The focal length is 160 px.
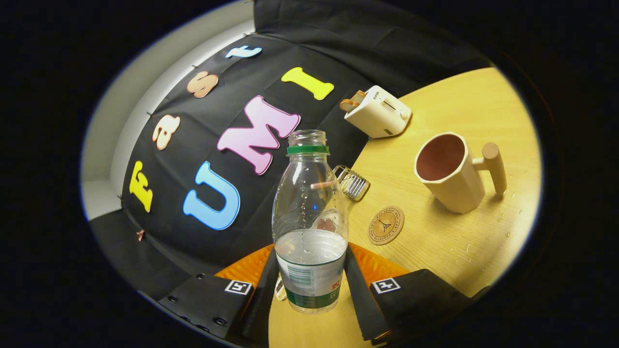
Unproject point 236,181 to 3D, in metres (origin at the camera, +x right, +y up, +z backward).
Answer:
(-0.348, -0.006, -0.651)

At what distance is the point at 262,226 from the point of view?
670mm

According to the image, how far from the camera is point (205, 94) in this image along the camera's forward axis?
633 millimetres

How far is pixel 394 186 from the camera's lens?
36.3cm

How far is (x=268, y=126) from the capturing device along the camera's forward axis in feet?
2.210

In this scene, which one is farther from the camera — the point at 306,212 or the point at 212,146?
the point at 212,146

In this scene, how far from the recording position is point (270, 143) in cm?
67.4

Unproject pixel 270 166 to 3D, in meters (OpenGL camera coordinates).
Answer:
(-0.191, 0.067, -0.674)

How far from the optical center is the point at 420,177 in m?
0.157

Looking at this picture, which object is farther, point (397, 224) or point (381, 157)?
point (381, 157)

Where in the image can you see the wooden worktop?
(459, 241)

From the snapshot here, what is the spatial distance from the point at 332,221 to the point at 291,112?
722 mm

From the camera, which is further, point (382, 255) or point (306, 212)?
point (382, 255)

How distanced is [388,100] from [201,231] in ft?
3.319

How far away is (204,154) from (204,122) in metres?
0.209

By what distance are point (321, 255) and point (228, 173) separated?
26.78 inches

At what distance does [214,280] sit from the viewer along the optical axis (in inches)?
2.42

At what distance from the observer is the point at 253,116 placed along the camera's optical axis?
26.13 inches
